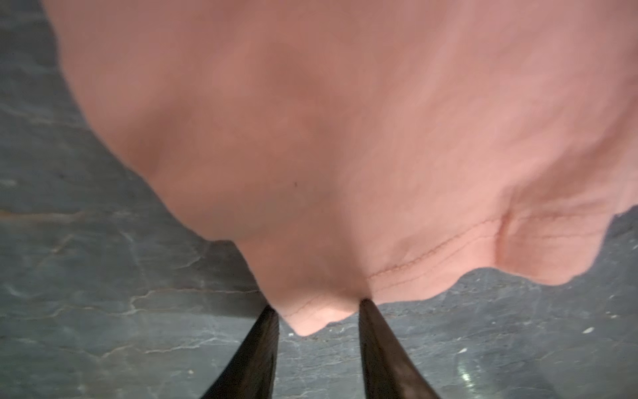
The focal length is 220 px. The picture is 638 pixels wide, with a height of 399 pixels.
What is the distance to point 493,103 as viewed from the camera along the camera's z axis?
6.2cm

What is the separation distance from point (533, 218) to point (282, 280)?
9.3cm

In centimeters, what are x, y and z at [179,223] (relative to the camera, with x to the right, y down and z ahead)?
(-4.3, 0.9, 6.8)

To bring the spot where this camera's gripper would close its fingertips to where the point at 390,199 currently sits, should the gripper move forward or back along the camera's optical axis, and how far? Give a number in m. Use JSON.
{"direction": "back", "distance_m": 0.021}

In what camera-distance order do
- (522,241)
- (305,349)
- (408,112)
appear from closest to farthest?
(408,112) → (522,241) → (305,349)

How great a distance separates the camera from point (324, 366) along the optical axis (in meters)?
0.123

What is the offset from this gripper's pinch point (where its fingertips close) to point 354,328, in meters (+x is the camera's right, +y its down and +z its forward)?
(0.018, 0.012, 0.016)

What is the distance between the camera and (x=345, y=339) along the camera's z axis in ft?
0.373

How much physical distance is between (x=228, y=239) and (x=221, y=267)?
0.013 meters

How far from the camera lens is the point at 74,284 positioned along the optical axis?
7.3 centimetres

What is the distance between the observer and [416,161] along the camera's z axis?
68 millimetres

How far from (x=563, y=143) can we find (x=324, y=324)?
0.334 feet

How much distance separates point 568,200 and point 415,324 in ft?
0.267

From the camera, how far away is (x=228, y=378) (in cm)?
6.4

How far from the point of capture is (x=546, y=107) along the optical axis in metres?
0.063

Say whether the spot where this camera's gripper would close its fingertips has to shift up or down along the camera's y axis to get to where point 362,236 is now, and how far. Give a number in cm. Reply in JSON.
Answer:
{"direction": "up", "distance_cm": 3.6}

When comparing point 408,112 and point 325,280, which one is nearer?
point 408,112

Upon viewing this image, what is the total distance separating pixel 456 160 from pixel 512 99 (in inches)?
0.77

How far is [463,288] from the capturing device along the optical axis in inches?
4.21

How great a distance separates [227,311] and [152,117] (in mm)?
72

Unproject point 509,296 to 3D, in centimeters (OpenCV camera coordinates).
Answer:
(10.0, 5.1, 11.7)

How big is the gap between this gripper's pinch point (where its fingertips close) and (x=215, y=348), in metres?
0.048

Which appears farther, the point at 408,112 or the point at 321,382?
the point at 321,382

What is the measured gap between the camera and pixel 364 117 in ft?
0.198

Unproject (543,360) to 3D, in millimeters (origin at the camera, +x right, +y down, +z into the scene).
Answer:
(170, 119, 168)

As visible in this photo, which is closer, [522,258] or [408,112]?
[408,112]

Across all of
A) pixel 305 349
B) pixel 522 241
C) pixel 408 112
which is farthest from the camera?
pixel 305 349
